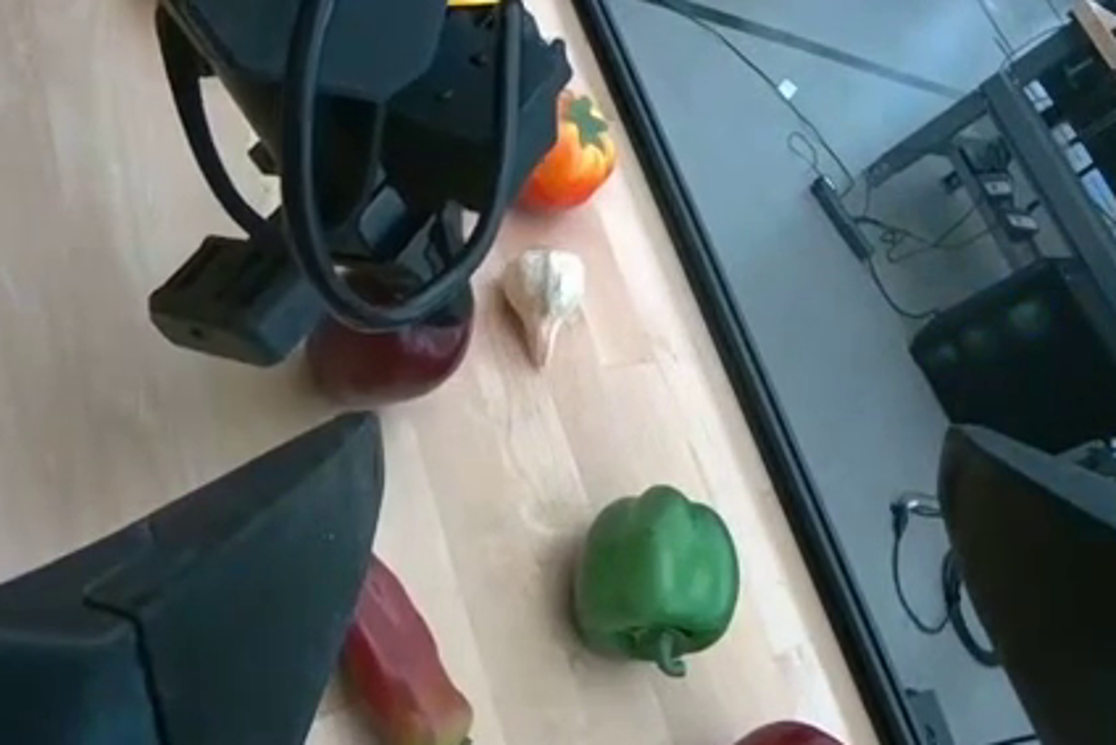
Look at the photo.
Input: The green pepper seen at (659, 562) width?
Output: 7.8 centimeters
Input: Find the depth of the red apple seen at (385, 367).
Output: 36.8 centimeters
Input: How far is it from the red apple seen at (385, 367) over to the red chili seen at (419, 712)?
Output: 14.0 centimeters
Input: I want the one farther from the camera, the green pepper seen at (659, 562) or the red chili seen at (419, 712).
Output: the green pepper
